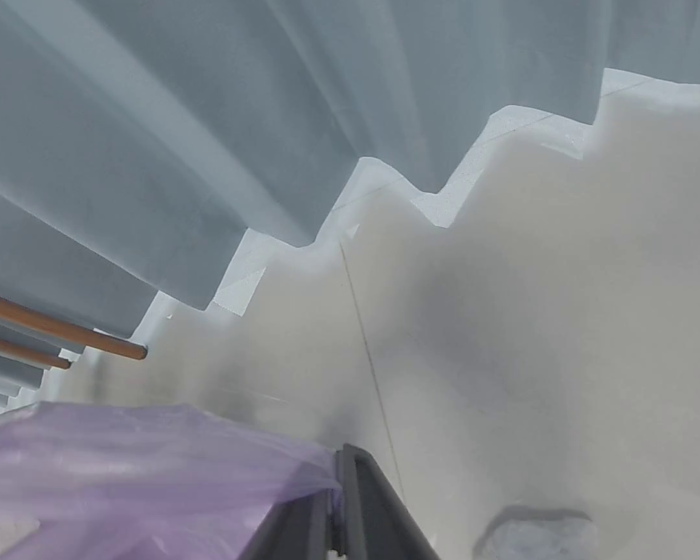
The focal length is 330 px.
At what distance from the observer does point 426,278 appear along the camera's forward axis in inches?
14.41

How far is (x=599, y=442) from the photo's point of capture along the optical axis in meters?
0.228

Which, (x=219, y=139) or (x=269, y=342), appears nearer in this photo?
(x=219, y=139)

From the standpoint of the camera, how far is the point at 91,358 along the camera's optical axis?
621mm

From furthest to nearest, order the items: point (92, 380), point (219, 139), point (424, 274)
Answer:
1. point (92, 380)
2. point (424, 274)
3. point (219, 139)

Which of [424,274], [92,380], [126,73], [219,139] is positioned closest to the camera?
[126,73]

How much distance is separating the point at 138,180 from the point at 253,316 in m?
0.232

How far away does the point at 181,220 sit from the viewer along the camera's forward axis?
37.9cm

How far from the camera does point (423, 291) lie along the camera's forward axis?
0.362 meters

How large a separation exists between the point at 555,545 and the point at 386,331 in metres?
0.260

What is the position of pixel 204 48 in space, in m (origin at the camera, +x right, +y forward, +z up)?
(-0.117, 0.225, 0.189)

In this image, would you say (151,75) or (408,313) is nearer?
(151,75)

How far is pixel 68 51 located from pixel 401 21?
0.853 ft

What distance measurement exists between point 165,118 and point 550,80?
418 mm

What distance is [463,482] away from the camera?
26.9 cm

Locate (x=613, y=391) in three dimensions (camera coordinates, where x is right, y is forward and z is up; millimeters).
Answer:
(232, 239, -96)

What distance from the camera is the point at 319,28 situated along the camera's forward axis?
0.260 m

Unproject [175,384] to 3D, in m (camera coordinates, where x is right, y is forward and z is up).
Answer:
(-0.274, 0.472, -0.164)

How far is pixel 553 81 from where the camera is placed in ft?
1.060

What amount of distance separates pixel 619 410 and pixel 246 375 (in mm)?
417

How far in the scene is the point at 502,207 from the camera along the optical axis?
35.7cm

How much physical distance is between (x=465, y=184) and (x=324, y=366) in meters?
0.275

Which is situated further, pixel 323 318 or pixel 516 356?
pixel 323 318
